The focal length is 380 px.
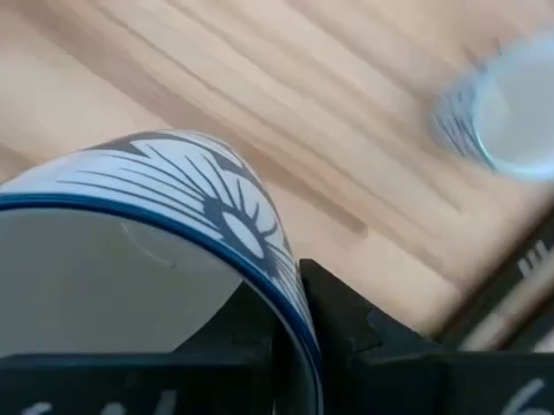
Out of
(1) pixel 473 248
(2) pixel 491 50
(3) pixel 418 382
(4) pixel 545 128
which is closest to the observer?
(3) pixel 418 382

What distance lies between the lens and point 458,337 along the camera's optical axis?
36.6 centimetres

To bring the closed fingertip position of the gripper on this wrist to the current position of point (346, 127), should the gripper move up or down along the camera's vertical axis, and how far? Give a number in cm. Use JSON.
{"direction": "up", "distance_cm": 9.1}

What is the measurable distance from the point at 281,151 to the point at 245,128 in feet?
0.13

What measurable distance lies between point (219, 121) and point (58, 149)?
16.2cm

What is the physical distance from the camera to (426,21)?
323mm

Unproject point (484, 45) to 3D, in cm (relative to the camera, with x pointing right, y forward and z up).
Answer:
(17.5, 32.6, 13.7)

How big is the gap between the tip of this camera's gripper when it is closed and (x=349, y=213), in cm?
25.7

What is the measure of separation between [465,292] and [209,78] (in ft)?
1.03

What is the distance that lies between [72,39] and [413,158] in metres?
0.33

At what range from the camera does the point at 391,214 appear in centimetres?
35.7

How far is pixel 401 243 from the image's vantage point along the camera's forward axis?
14.28 inches

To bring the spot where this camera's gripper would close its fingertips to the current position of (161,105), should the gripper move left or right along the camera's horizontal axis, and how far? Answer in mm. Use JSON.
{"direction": "left", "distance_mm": 111}

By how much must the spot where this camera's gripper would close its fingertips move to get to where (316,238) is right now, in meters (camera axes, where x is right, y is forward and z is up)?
(0.034, 0.254, -0.010)

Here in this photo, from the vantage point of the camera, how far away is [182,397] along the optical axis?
0.04 m

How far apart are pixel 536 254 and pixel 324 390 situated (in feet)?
1.15

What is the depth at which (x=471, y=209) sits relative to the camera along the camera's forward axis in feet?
1.16

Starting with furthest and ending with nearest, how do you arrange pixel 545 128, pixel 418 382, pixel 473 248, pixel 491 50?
pixel 473 248 > pixel 491 50 > pixel 545 128 > pixel 418 382

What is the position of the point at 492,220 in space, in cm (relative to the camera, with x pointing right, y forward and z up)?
(19.8, 35.7, -1.2)

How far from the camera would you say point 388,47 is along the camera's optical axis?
328 mm

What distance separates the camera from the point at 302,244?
0.36 m

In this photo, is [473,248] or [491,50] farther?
[473,248]

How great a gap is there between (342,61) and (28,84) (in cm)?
29.2

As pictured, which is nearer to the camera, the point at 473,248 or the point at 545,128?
the point at 545,128

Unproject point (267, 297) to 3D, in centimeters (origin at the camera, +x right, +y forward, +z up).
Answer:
(-0.2, 7.0, -1.7)

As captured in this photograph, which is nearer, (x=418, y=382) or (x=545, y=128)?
(x=418, y=382)

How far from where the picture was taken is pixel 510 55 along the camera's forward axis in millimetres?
235
